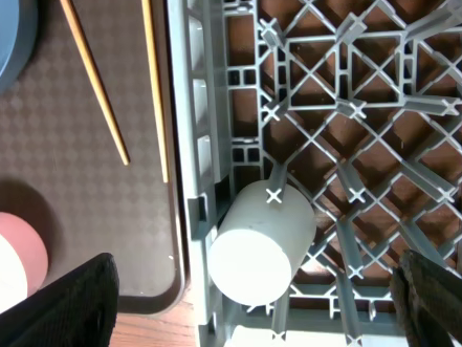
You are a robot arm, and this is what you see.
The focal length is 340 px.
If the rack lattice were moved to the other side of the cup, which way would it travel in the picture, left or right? left
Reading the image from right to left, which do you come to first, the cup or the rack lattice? the rack lattice
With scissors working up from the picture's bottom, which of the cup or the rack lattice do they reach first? the cup
